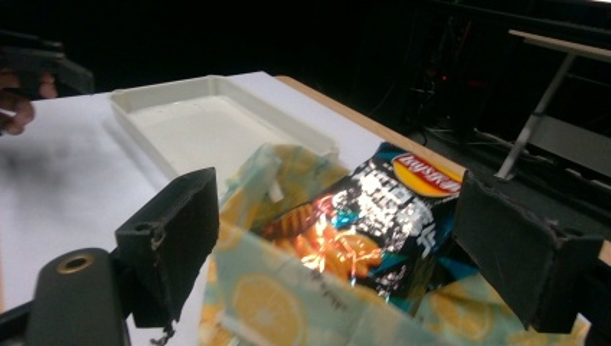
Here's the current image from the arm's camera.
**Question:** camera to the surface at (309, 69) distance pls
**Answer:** 5.5 feet.

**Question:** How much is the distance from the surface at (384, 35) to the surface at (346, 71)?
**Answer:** 0.8 feet.

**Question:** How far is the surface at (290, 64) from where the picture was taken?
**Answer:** 5.3 feet.

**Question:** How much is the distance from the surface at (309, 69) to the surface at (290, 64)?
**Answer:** 0.4 feet.

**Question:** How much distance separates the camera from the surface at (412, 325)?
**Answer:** 0.5 feet.

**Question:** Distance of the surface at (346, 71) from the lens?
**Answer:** 5.2 feet.

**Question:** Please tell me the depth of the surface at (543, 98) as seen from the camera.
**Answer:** 4.4 feet.

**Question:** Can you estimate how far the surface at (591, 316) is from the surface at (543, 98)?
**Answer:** 5.4 feet.

